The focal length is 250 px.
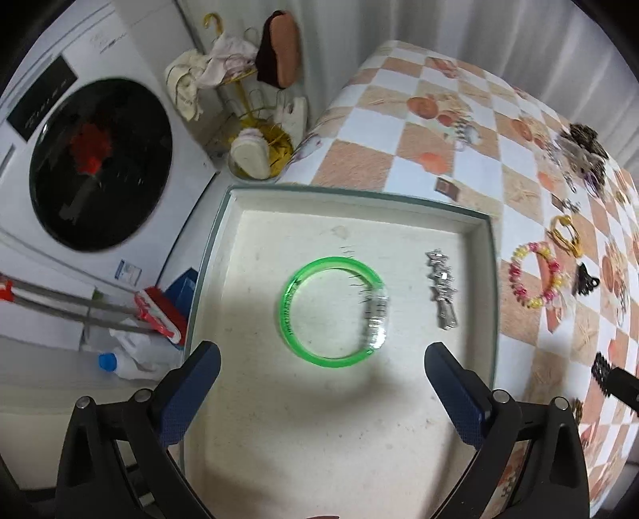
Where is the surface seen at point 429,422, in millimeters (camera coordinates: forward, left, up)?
(146, -79, -111)

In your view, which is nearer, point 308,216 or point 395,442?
point 395,442

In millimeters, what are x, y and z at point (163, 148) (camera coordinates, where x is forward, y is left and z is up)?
(581, 498, 388)

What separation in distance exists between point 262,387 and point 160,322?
0.572 meters

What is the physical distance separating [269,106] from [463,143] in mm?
914

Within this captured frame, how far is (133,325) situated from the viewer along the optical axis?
0.528m

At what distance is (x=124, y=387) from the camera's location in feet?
1.644

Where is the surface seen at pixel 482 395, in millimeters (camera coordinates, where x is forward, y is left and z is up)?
(63, -54, -42)

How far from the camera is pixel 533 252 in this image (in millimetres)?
178

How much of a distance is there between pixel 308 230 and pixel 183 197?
804 mm

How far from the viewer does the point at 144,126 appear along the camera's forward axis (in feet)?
1.557

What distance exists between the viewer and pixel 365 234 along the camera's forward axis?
0.625 feet

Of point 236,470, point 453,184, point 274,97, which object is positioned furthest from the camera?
point 274,97

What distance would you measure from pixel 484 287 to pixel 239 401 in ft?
0.664

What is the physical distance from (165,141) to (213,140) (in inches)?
19.51

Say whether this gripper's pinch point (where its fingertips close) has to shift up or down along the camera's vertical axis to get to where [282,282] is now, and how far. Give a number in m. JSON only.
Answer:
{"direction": "up", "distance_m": 0.027}

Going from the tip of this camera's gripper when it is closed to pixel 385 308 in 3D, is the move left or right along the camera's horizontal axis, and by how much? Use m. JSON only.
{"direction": "right", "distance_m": 0.045}

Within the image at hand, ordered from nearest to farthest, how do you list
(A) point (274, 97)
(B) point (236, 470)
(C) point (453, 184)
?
(B) point (236, 470) → (C) point (453, 184) → (A) point (274, 97)

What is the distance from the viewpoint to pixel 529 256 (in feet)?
0.583

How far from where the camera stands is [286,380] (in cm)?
16.3

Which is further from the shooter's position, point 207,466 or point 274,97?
point 274,97

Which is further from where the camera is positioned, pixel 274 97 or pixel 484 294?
pixel 274 97

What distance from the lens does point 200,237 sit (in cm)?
84.6

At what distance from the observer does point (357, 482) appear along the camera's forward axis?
13.6cm

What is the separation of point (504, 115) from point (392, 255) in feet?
1.064

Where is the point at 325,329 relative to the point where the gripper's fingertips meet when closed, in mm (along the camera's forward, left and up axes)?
(40, -2, -5)

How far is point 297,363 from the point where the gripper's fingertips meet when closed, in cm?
4.9
